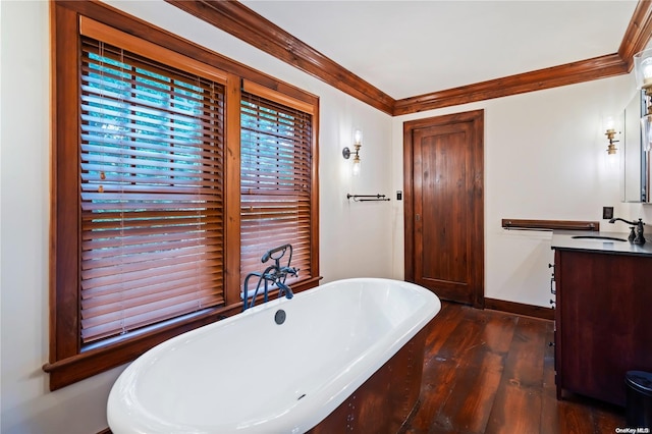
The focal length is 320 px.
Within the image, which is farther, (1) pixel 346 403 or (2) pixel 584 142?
(2) pixel 584 142

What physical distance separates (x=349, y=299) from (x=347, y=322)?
17 centimetres

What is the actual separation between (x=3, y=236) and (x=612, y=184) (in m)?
4.21

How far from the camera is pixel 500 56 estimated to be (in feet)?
9.27

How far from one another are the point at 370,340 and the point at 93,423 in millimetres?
1642

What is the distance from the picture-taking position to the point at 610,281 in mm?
1791

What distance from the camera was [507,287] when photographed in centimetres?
344

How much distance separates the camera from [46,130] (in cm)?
136

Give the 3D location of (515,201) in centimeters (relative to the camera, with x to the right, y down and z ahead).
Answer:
(200, -17, 339)

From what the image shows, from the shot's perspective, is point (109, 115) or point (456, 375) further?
point (456, 375)

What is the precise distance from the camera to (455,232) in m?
3.77

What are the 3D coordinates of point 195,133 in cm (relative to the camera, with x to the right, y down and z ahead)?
(-78, -50, 193)

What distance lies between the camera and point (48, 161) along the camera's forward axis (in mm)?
1370

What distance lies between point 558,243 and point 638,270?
396mm

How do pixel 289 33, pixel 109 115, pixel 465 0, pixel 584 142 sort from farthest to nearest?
pixel 584 142, pixel 289 33, pixel 465 0, pixel 109 115

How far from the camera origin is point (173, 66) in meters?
1.80

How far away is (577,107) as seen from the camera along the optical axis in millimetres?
3057

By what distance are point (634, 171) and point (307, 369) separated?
285 cm

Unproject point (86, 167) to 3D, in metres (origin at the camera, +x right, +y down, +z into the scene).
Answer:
(-1.10, -0.23, 1.48)

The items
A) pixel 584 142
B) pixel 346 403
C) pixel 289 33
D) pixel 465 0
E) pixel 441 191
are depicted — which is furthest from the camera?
pixel 441 191

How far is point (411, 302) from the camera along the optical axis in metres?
2.16

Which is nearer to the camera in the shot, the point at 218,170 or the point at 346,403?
the point at 346,403

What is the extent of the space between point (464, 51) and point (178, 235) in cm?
266
